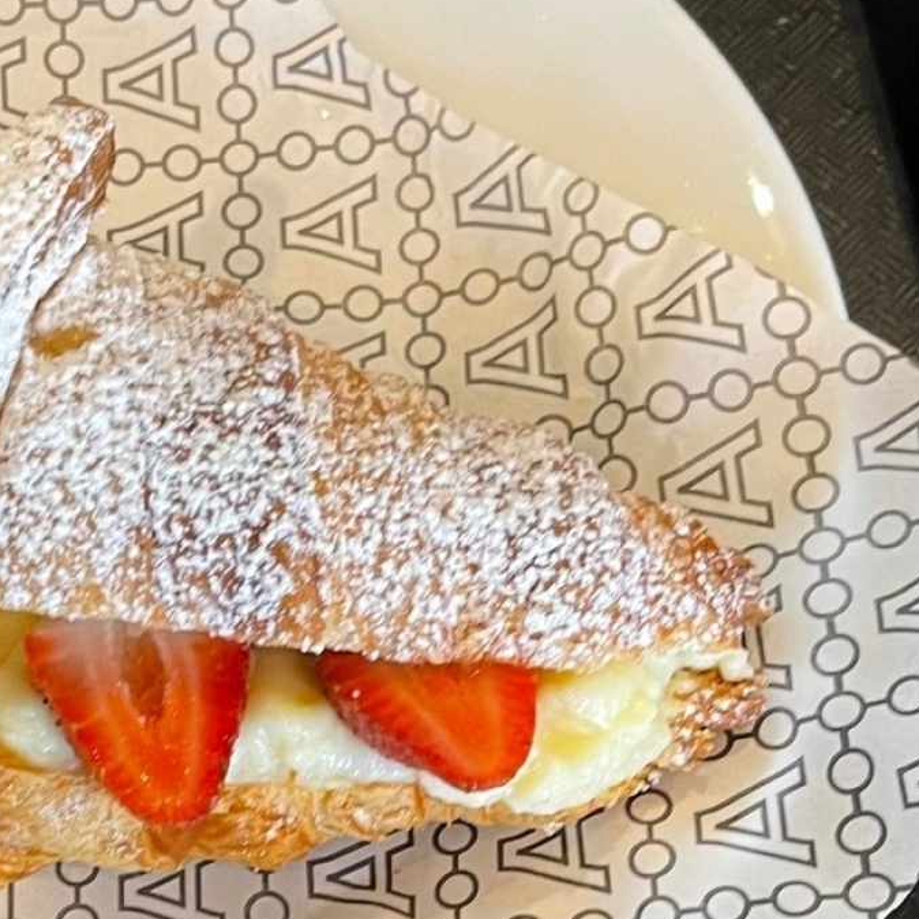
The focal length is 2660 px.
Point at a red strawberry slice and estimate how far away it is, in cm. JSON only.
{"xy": [145, 709], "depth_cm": 33.1}
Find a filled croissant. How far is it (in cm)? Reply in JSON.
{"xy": [57, 524], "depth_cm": 32.6}
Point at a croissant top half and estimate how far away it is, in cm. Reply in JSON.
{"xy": [72, 419], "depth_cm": 32.9}
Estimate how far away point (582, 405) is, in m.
0.359
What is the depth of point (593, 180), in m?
0.363
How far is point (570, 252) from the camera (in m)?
0.358
